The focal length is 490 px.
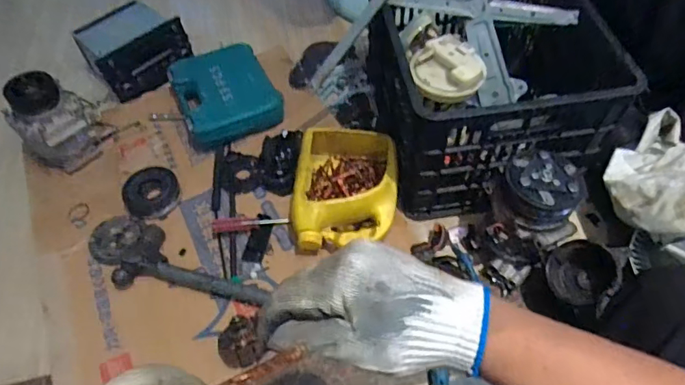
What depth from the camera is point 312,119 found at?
104.2 centimetres

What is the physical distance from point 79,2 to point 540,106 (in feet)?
4.858

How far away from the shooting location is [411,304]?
11.31 inches

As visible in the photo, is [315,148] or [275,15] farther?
[275,15]

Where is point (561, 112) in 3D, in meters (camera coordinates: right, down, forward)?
(0.328, -0.119, 0.729)

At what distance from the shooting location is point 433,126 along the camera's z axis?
0.757m

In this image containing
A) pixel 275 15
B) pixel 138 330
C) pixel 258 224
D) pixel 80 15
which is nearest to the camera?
pixel 138 330

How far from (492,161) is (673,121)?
0.315 metres

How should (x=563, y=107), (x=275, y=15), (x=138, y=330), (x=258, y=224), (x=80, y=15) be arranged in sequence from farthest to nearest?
(x=80, y=15), (x=275, y=15), (x=258, y=224), (x=138, y=330), (x=563, y=107)

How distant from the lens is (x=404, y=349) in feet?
0.937

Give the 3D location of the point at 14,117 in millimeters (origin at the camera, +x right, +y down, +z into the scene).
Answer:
(-646, -148, 958)

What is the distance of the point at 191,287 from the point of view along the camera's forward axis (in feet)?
2.736

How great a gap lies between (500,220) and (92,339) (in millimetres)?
686

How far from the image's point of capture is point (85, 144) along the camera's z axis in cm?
102.7

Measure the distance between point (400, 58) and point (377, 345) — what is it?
1.900 feet

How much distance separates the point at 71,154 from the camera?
1002 millimetres

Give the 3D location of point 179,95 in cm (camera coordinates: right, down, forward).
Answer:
(-36.7, -21.8, 109.3)

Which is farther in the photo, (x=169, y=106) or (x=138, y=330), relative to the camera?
(x=169, y=106)

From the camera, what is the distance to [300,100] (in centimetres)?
108.3

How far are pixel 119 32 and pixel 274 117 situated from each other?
16.57 inches

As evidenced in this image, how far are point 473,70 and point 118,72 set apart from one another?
0.806 metres

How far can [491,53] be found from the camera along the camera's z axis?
0.852 m

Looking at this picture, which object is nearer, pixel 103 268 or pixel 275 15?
pixel 103 268
